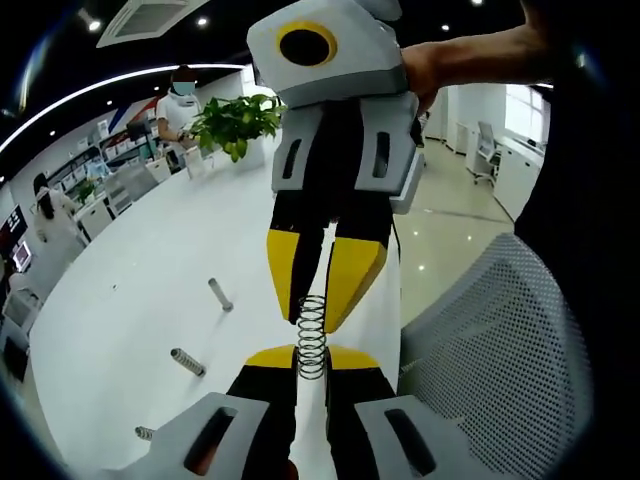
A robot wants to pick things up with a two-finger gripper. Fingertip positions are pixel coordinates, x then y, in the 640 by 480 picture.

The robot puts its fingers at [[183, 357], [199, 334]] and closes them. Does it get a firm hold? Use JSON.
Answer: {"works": false, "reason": "finger_hits_object"}

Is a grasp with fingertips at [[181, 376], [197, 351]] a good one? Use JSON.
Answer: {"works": true}

